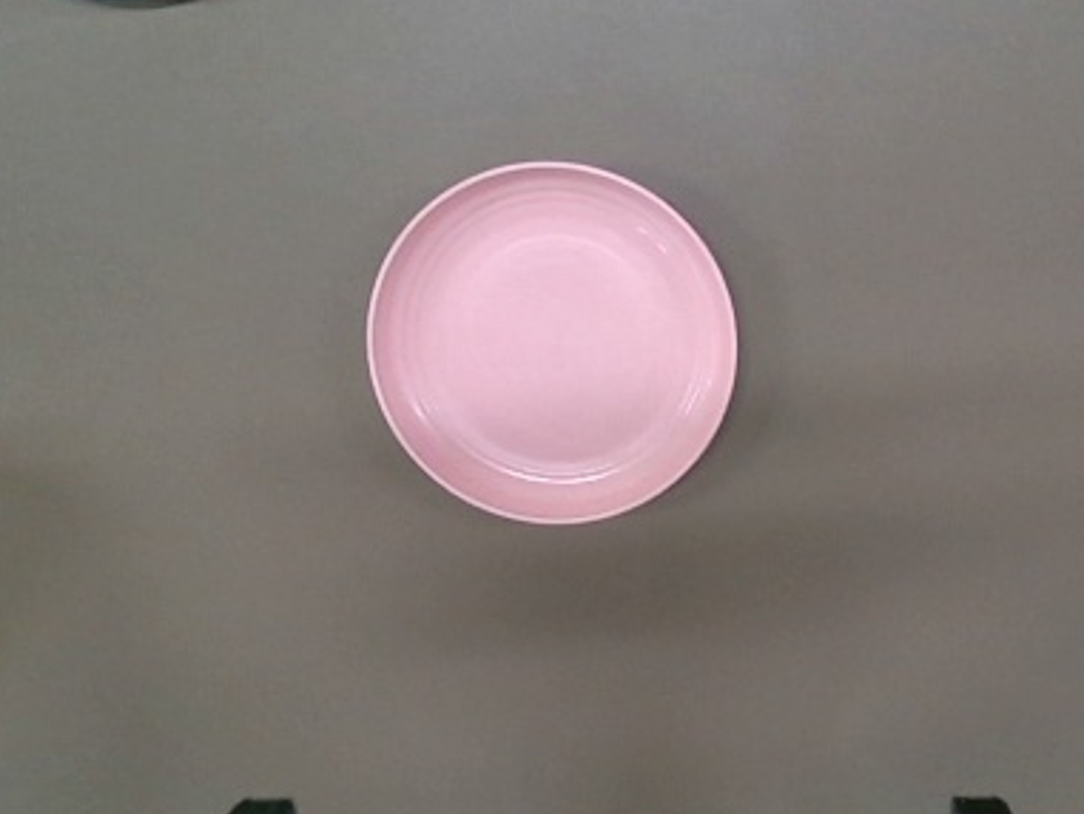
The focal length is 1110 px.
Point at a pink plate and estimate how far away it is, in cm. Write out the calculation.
Location: (553, 337)
Edge pixels: (368, 342), (735, 342)
Size in the image = 735 − 368 = 367 px
Real size ≈ 19.7 cm
Distance from the camera = focal length × real size ÷ size in the image = 1110 × 19.7 ÷ 367 = 59.6 cm
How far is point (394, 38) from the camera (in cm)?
57.7
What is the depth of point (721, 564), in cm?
65.2
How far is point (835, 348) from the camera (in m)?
0.621
